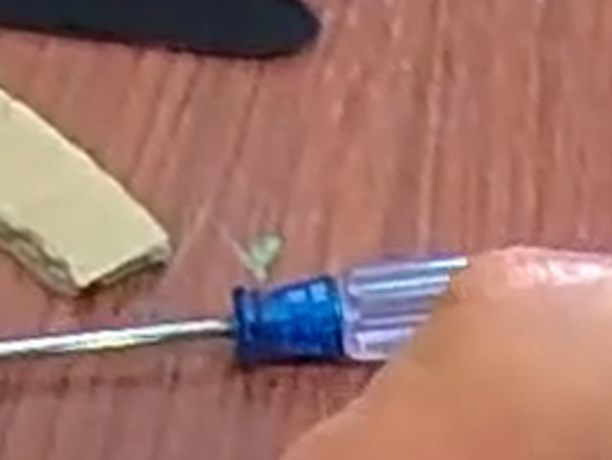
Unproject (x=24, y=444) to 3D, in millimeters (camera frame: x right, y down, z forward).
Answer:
(-39, 30, 255)

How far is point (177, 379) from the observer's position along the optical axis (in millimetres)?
264

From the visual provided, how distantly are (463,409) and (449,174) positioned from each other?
0.445ft

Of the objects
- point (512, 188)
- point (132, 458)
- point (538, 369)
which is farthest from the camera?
point (512, 188)

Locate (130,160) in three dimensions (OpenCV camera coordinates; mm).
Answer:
(-28, -11, 292)

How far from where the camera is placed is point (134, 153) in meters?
0.294

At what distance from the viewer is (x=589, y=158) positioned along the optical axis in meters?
0.302

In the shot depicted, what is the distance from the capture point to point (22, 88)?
30.1 centimetres

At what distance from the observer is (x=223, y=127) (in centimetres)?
30.2

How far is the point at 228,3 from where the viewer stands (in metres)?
0.326

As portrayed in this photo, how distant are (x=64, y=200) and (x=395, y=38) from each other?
75 millimetres

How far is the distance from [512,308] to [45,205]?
0.414 ft

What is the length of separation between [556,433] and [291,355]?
103 mm

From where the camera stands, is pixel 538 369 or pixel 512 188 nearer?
pixel 538 369

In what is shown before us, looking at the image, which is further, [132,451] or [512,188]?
[512,188]

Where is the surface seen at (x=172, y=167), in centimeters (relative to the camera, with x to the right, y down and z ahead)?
(-2.1, -1.0, 29.3)

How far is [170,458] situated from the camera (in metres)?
0.254

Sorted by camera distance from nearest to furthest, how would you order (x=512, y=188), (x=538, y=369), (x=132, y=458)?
(x=538, y=369)
(x=132, y=458)
(x=512, y=188)

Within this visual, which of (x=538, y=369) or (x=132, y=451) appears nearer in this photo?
(x=538, y=369)

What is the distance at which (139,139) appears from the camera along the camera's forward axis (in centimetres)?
29.7

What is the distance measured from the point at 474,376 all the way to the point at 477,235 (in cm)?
12.6

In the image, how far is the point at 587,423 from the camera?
0.162m
